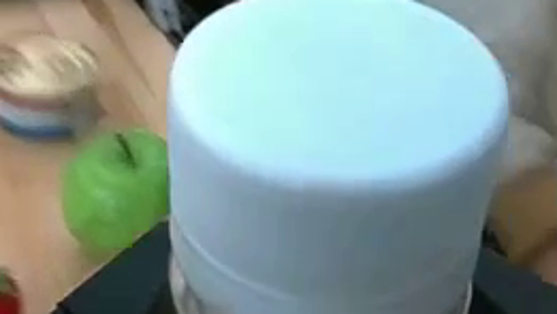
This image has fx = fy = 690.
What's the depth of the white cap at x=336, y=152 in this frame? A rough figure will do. 6 cm or so.
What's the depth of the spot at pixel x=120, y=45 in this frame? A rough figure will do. 63 cm or so.
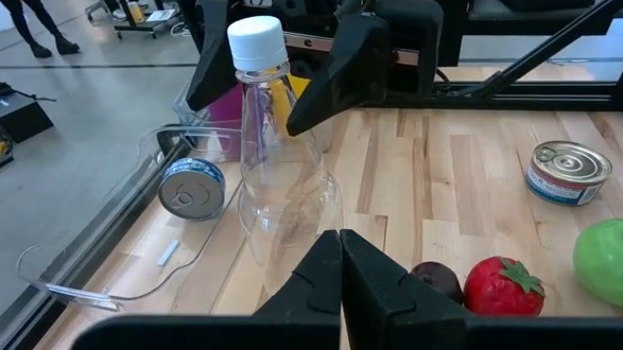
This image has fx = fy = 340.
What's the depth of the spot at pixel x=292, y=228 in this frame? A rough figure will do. 23 cm or so.
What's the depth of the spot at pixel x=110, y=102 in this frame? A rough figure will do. 287 cm or so.
